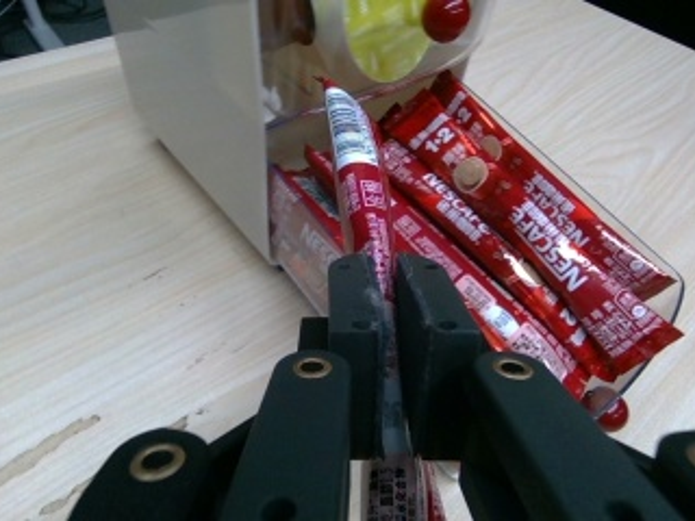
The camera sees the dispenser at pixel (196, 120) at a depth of 224 mm.
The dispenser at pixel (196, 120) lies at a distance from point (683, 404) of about 276 mm.
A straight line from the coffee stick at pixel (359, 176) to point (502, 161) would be 123 mm long.
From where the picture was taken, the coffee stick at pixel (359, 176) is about 134 mm away.
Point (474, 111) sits 238 mm from the camera.
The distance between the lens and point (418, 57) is 199 mm.
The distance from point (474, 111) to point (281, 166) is 103 mm.
